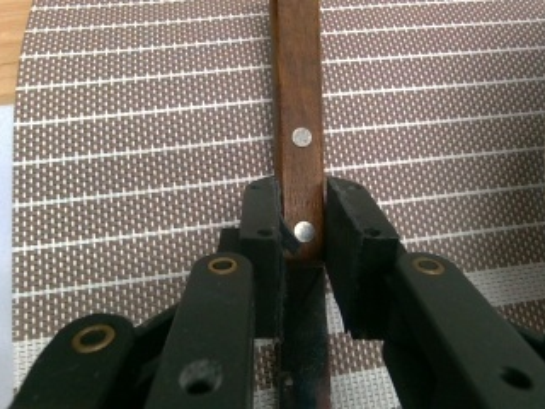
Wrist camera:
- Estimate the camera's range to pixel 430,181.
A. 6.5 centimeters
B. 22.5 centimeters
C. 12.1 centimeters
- C. 12.1 centimeters
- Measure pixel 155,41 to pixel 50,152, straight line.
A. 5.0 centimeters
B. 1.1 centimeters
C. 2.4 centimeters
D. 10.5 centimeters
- A. 5.0 centimeters
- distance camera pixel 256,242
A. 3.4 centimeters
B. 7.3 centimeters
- B. 7.3 centimeters
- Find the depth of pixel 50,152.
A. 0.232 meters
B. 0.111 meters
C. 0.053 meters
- B. 0.111 meters
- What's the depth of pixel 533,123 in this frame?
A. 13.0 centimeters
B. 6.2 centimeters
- A. 13.0 centimeters
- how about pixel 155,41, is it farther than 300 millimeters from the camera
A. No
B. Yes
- A. No
